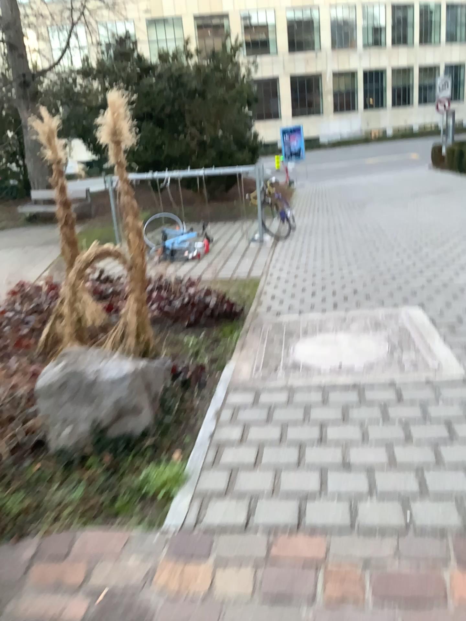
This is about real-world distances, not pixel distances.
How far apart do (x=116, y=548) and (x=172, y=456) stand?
581mm

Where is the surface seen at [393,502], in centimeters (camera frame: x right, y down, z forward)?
(62, 77, 201)

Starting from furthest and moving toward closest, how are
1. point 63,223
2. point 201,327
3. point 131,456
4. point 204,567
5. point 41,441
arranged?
1. point 201,327
2. point 63,223
3. point 41,441
4. point 131,456
5. point 204,567

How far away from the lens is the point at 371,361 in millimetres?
3352

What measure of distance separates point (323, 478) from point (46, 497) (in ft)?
3.96

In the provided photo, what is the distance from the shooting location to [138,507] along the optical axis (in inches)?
86.4

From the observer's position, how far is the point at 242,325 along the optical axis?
4.32 metres

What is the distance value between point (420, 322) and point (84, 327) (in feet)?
8.37

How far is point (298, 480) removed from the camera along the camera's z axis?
220 centimetres

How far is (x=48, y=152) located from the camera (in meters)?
3.77

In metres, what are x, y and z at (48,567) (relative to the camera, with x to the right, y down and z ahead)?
(-0.68, 0.98, 1.94)

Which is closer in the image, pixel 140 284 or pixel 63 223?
pixel 140 284

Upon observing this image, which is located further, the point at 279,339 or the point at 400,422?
the point at 279,339

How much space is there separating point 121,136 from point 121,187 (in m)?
0.32

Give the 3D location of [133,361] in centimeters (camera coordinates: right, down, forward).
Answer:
(-50, 29, 265)

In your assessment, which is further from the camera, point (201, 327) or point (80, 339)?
point (201, 327)

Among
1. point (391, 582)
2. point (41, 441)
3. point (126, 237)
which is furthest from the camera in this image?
point (126, 237)

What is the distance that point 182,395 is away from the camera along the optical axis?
2980 mm

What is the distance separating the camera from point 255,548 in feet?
6.19

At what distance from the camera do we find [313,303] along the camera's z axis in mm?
4730

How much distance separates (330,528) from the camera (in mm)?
1978

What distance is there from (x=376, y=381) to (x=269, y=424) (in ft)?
2.56

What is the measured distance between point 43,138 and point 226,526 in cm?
299
